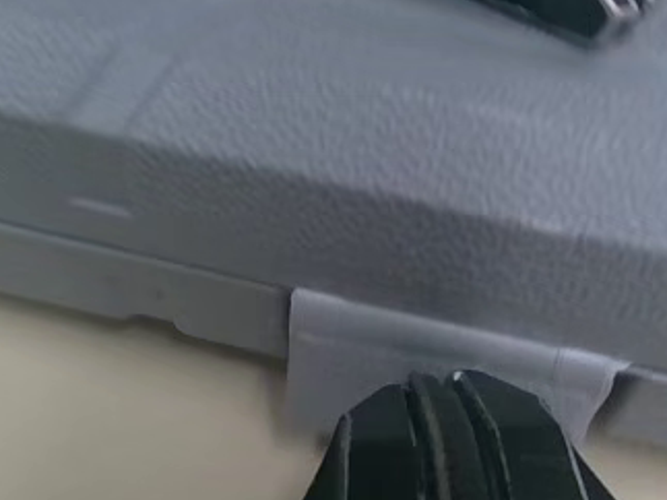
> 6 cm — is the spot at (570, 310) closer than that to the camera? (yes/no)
No
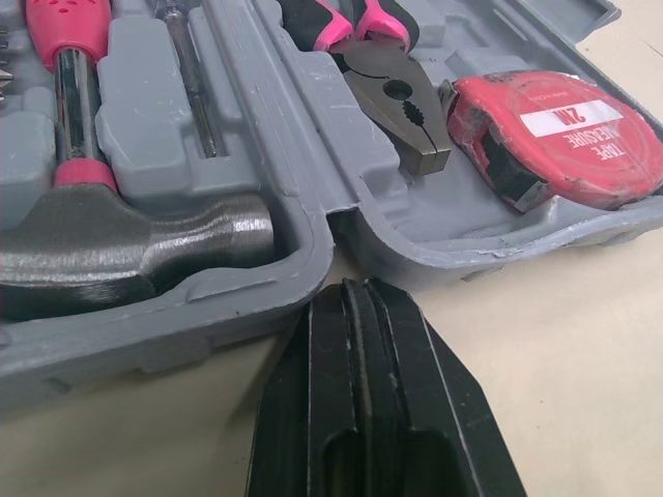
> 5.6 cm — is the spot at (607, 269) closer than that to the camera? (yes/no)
No
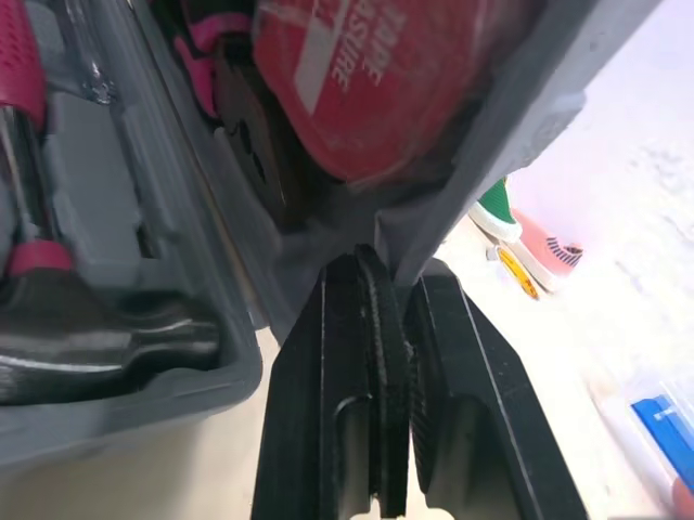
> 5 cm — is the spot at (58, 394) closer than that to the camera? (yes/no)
No
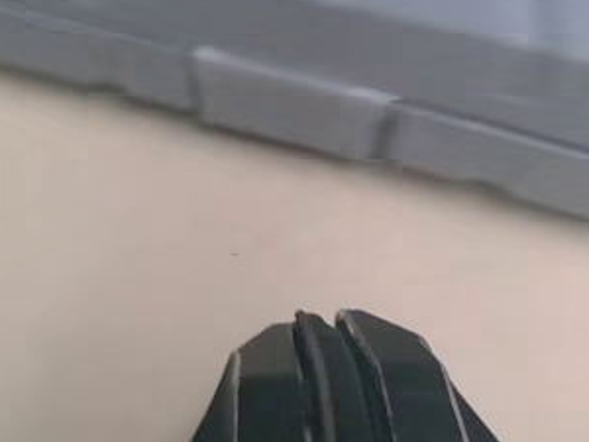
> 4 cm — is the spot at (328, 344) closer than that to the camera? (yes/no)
No
